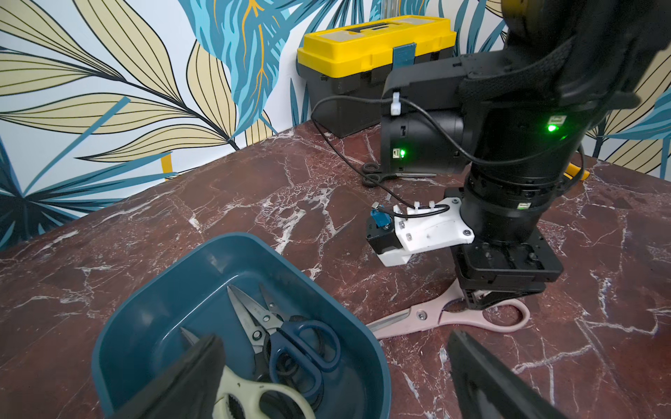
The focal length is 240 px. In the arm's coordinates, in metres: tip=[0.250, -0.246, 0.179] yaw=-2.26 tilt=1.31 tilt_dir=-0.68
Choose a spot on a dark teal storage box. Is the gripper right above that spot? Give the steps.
Dark teal storage box: pixel (152, 290)
Going straight down, the gripper lands: below the image
Gap right in the image: about -0.195 m
Gap up in the image: about 0.092 m
Image right, in the arm's axes = (cos(yaw), sin(yaw)) = (cos(-2.26), sin(-2.26)) = (-0.636, -0.772)
Image up, in the arm's axes = (-sin(yaw), cos(yaw)) = (0.772, -0.636)
Move = gap right * image right + gap up * image up = -0.195 * (-0.636, -0.772) + 0.092 * (0.772, -0.636) = (0.195, 0.092) m
Target = tip + move = (0.250, -0.246) + (0.195, 0.092) = (0.445, -0.154) m
Length of the move = sqrt(0.195^2 + 0.092^2) = 0.216 m
Lined up (within 0.02 m)? 0.216 >= 0.02, so no
